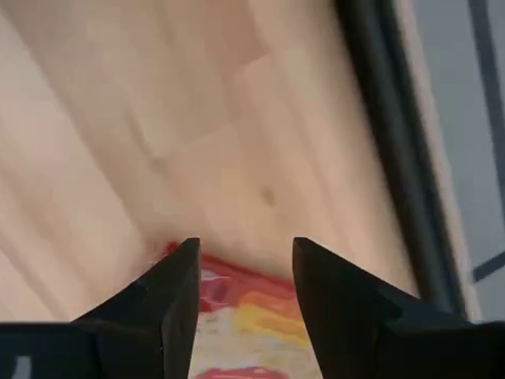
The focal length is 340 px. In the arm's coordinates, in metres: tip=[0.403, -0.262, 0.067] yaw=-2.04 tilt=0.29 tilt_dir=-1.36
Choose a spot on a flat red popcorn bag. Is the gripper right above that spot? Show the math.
Flat red popcorn bag: pixel (237, 315)
Spot straight below the gripper: (210, 204)
Offset right in the picture ≈ 0.010 m
Offset up in the picture ≈ -0.055 m
Picture right, in the arm's axes = (cos(yaw), sin(yaw)) = (cos(-2.04), sin(-2.04)) = (-0.452, -0.892)
Picture up, in the arm's axes = (-sin(yaw), cos(yaw)) = (0.892, -0.452)
Move = offset right × picture right + offset up × picture up = 0.010 × (-0.452, -0.892) + (-0.055) × (0.892, -0.452) = (-0.054, 0.016) m
Target = tip + move = (0.403, -0.262) + (-0.054, 0.016) = (0.349, -0.246) m
Length of the move = √((-0.054)² + 0.016²) = 0.056 m
Lined up (within 0.02 m)? 0.056 ≥ 0.02, so no
